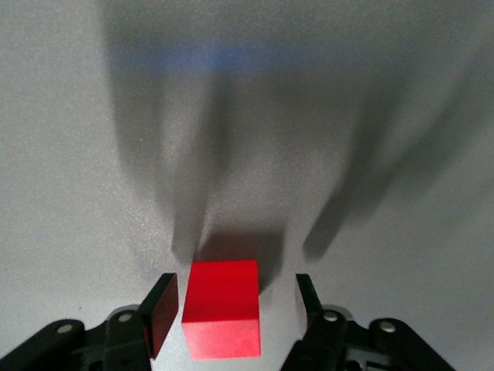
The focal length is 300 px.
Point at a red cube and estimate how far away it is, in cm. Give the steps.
Pixel: (220, 320)
Opposite edges: (184, 311), (259, 308)
Size in pixels = sqrt((259 - 184)^2 + (311 - 308)^2) = 75 px
Real size ≈ 3.4 cm
Depth = focal length * real size / size in pixels = 300 * 3.4 / 75 = 13.6 cm
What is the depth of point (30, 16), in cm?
9.2
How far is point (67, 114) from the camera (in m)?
0.11
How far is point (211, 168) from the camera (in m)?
0.13
